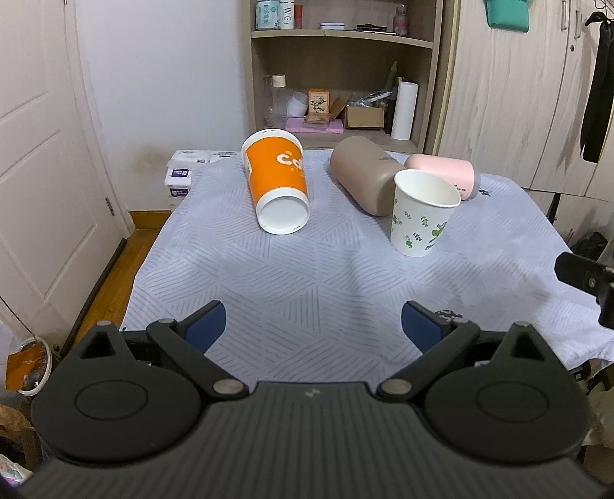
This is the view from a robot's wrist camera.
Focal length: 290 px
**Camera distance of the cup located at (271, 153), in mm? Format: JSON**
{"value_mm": 344}

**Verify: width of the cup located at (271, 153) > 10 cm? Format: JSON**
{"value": false}

